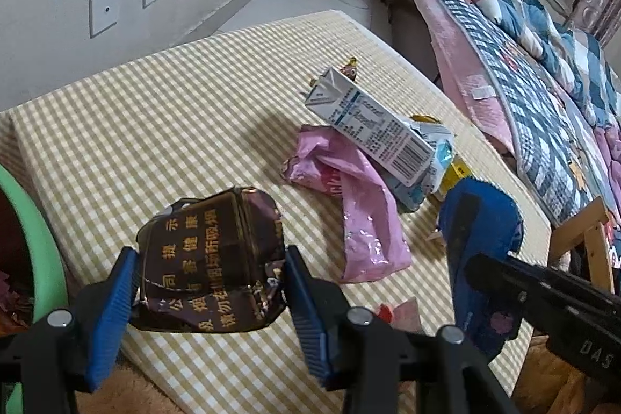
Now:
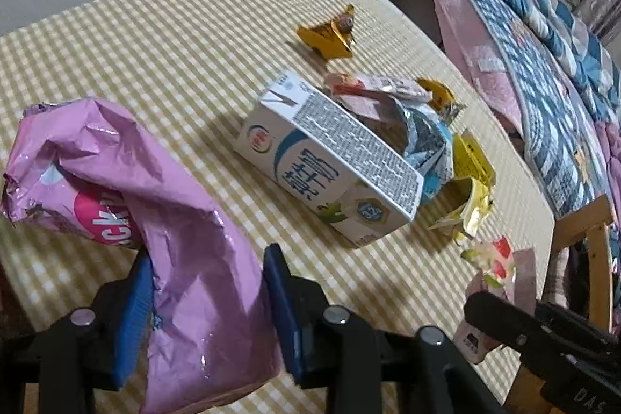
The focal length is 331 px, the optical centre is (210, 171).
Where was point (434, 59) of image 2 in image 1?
[429, 96]
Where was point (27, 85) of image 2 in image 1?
[89, 133]
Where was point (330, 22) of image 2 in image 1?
[337, 73]
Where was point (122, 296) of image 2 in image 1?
on the gripper
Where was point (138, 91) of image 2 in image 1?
[184, 140]
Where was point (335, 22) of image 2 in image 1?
[341, 73]
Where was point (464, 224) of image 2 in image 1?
hidden
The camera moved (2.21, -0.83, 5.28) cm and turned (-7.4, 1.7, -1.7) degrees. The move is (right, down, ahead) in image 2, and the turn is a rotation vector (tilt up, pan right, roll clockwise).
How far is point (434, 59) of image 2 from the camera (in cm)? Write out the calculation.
Match in image 1: (429, 96)
Lens distortion: too large to triangulate
Depth ≈ 35.0 cm
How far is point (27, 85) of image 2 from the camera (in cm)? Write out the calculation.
Match in image 1: (89, 133)
Lens distortion: too large to triangulate
Depth ≈ 20.5 cm
